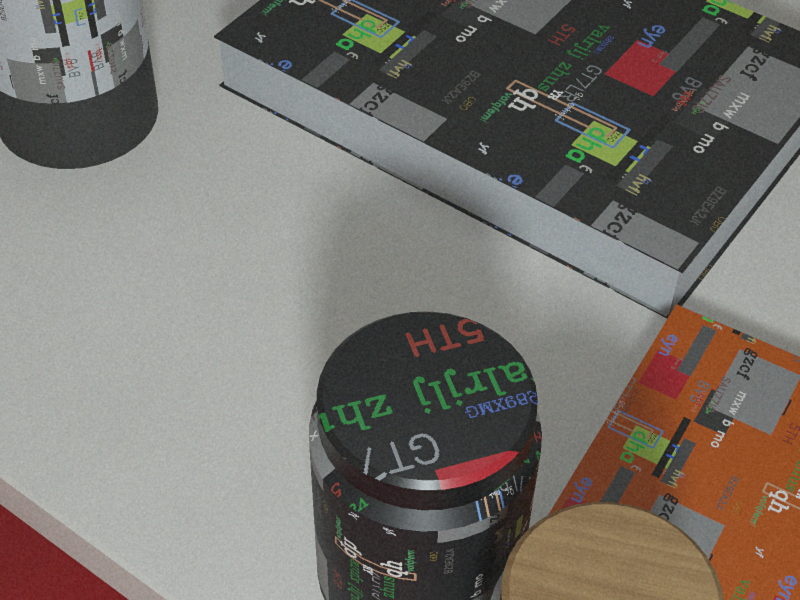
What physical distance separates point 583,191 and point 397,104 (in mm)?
95

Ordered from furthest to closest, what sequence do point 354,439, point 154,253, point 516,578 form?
point 154,253, point 354,439, point 516,578

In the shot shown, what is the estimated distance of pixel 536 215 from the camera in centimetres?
60.3

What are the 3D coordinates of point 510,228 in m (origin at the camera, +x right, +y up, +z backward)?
(0.049, 0.031, -0.619)

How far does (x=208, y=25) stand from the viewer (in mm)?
713

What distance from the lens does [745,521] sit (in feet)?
1.675

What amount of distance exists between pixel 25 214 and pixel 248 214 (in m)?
0.099

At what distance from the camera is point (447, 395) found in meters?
0.428

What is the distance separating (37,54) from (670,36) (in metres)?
0.290

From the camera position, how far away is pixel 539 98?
634mm

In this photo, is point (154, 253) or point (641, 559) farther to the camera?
point (154, 253)

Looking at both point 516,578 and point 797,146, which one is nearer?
point 516,578

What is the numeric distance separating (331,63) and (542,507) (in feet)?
0.777

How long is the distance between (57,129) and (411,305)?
17.8 centimetres

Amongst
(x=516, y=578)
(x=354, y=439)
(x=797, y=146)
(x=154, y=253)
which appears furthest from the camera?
(x=797, y=146)

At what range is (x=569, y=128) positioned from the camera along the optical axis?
0.621m

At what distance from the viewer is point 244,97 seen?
2.219ft

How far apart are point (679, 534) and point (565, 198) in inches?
9.03

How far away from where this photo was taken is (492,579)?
18.02 inches

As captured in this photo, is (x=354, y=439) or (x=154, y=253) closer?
(x=354, y=439)

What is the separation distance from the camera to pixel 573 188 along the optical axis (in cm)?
59.7

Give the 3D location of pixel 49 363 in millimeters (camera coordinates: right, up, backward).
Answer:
(-142, -26, -572)

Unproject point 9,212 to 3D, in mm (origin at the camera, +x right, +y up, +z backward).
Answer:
(-174, 39, -626)
